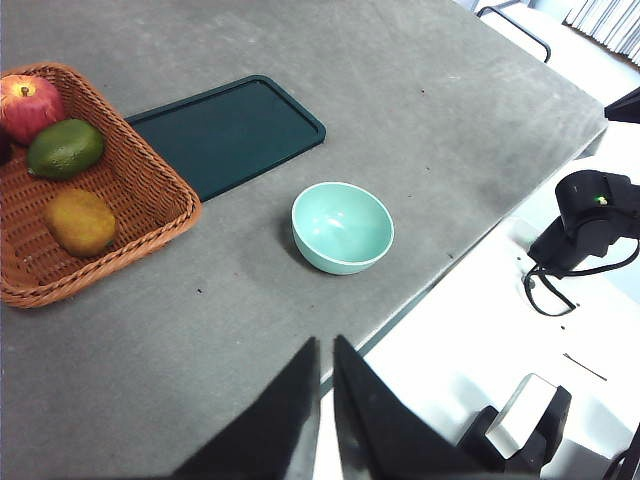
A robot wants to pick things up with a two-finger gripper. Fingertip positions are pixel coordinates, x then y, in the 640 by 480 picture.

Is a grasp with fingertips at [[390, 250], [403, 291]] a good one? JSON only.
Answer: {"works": false, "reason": "finger_hits_object"}

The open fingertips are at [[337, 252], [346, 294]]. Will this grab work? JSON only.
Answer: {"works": true}

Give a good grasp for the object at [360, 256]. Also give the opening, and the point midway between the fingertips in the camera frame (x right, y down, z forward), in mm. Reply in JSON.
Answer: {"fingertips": [[279, 224], [311, 233]], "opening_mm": 39, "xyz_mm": [-38, -14, 543]}

